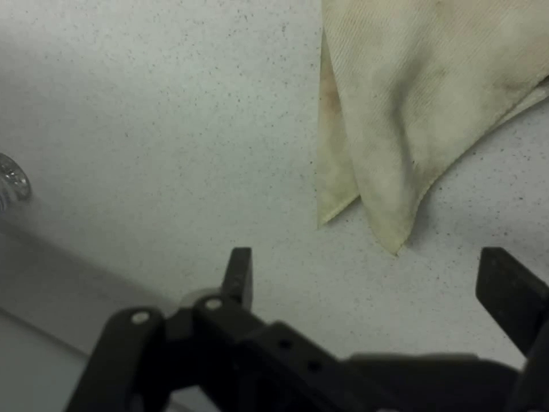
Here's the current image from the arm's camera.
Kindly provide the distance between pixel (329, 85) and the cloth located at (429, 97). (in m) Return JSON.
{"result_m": 0.075}

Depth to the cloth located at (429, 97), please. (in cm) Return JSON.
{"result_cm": 28.9}

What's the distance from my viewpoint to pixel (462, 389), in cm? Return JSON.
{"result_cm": 8.6}

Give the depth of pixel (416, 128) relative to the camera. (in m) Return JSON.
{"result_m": 0.306}

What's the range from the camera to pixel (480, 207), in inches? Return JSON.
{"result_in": 12.7}

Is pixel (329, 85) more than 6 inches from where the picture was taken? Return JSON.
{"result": true}

